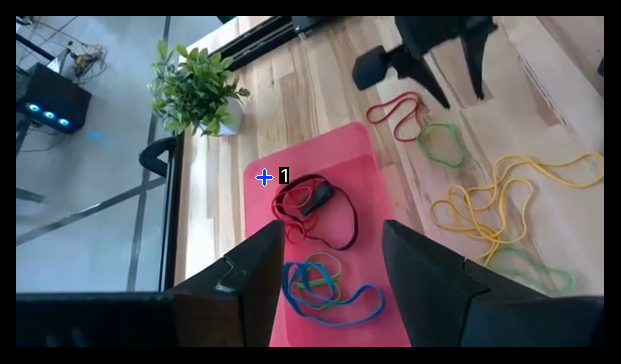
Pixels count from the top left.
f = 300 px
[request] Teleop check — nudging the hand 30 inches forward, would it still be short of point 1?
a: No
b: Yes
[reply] a
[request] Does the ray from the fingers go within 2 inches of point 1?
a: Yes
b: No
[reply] b
